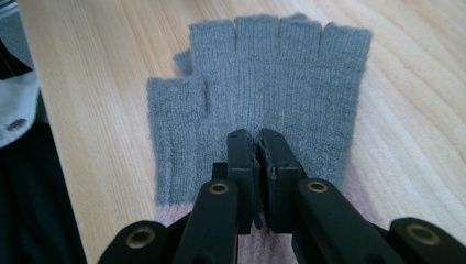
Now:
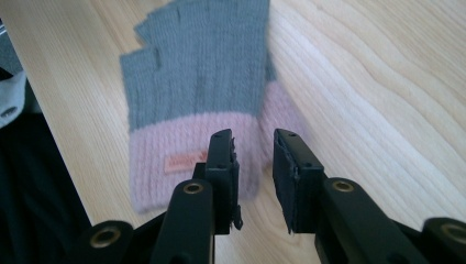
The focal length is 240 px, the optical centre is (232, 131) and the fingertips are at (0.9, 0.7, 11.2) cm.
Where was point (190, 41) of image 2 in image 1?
[251, 81]
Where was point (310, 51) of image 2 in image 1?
[390, 121]
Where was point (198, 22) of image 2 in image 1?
[263, 53]
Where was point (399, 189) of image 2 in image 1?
out of view
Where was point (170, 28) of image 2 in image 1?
[222, 53]
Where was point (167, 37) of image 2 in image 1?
[217, 68]
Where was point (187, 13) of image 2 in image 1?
[248, 36]
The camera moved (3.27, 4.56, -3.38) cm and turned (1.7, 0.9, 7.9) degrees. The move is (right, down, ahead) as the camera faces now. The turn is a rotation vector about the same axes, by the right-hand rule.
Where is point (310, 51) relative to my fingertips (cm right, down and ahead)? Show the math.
In image 1: (390, 121)
Lens distortion: small
Without the rotation = (390, 121) rotated by (-1.7, -0.9, -7.9) degrees = (382, 107)
Disparity in x = 382 - 310 = 72 px
Pixels from centre = 382 - 232 = 150 px
Depth = (focal length * move right - pixels from centre * move ahead) / disparity = (240 * 3.27 - 150 * (-3.38)) / 72 = (784.8 - (-507)) / 72 = 1291.8 / 72 = 17.9 cm
Right of the camera ~ 5.9 cm
Down from the camera ~ -6.1 cm
From the fingertips = (right, down, depth) - fingertips = (5.9, -6.1, 17.9) - (0.9, 0.7, 11.2) = (5.0, -6.8, 6.7) cm
Would closing now pinch that exact spot? no
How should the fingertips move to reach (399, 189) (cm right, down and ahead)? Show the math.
In image 1: out of view, so can't triangulate
Depth by eye ~ 15.1 cm
Right of the camera = (x - centre x) * depth / focal length = (399 - 232) * 15.1 / 240 = 10.5 cm
Down from the camera = (y - centre y) * depth / focal length = (189 - 131) * 15.1 / 240 = 3.6 cm
From the fingertips = (right, down, depth) - fingertips = (10.5, 3.6, 15.1) - (0.9, 0.7, 11.2) = (9.6, 2.9, 3.9) cm
Would closing now pinch that exact spot? no
